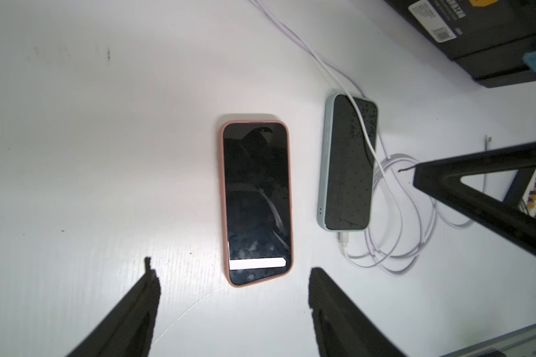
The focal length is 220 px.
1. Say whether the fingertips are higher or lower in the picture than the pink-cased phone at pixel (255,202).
lower
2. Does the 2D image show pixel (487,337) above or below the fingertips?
below
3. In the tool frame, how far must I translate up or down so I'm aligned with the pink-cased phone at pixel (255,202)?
47 mm down
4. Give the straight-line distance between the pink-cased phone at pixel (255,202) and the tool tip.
121 mm
